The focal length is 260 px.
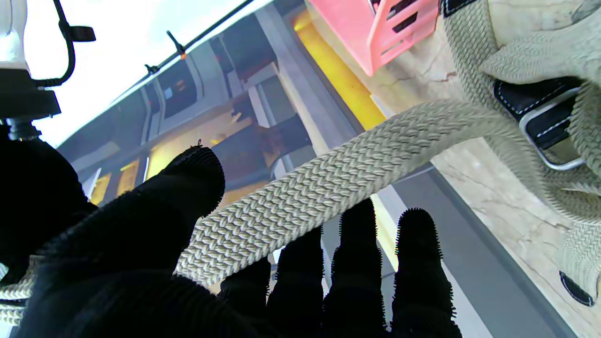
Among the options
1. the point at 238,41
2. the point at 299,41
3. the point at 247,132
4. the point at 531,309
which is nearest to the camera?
the point at 531,309

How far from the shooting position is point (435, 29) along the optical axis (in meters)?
0.27

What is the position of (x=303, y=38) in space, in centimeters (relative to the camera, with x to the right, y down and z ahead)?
(3.1, -44.3, 81.3)

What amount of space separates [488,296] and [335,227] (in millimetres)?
232

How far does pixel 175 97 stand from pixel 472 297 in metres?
0.97

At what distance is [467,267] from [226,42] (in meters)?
0.96

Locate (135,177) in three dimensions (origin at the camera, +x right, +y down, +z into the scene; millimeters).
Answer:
(-452, -2, 733)

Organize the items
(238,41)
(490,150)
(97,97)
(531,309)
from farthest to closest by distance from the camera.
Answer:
1. (97,97)
2. (238,41)
3. (531,309)
4. (490,150)

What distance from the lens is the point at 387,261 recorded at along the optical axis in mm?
401

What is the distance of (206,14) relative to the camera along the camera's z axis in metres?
0.90

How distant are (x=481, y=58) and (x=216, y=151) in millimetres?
583

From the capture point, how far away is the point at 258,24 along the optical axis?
0.90 meters

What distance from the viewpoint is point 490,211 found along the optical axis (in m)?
0.35

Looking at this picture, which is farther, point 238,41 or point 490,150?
point 238,41

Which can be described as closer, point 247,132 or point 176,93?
point 247,132

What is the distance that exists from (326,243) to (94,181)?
30.47 inches

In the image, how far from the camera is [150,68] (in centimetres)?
98.4

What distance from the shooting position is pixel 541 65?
0.14 meters

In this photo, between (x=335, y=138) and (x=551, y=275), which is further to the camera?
(x=335, y=138)

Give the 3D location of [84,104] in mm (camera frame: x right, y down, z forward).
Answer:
(-829, -291, 1008)

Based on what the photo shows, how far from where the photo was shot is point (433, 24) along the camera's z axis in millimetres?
256

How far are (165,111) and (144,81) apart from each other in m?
0.26

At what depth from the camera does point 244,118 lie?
70.5 cm
